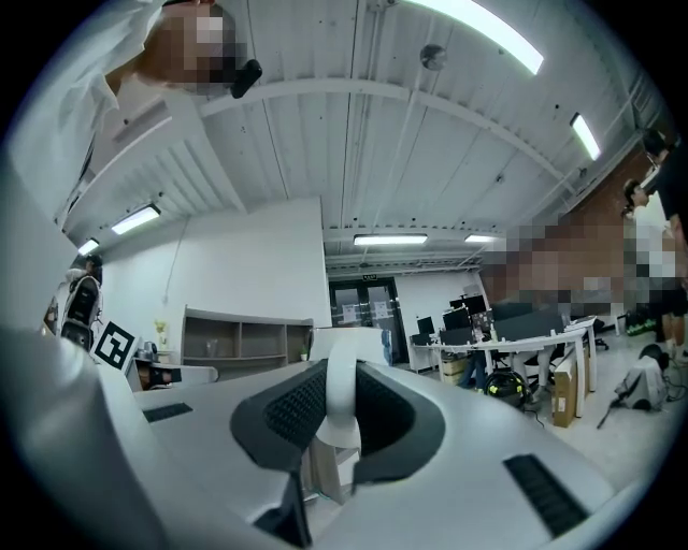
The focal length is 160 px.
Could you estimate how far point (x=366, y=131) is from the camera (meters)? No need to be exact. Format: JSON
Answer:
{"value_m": 1.26}
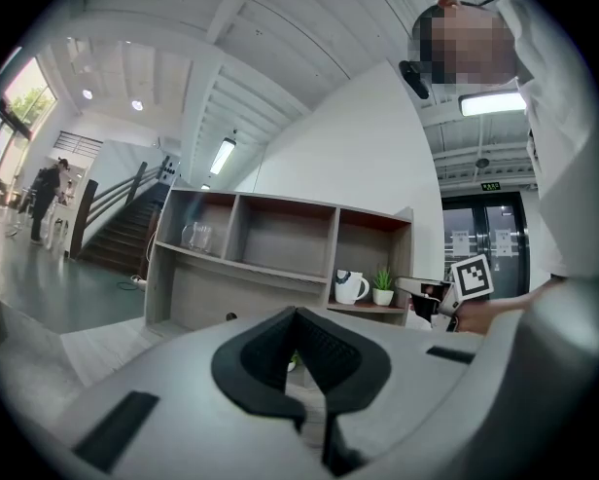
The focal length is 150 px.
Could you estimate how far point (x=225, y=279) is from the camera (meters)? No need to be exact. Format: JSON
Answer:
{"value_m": 0.52}
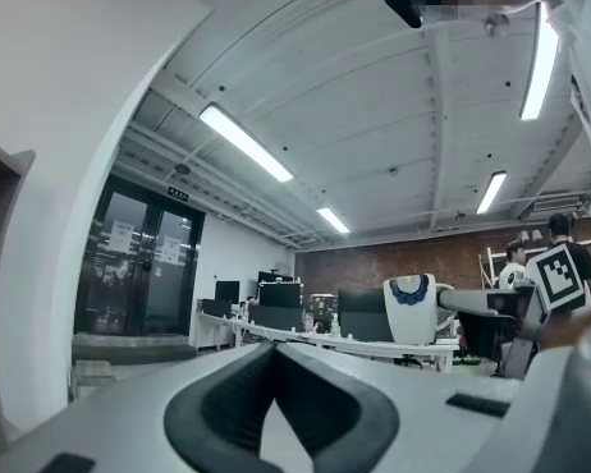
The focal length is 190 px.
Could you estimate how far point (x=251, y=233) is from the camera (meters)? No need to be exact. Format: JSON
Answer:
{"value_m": 4.48}
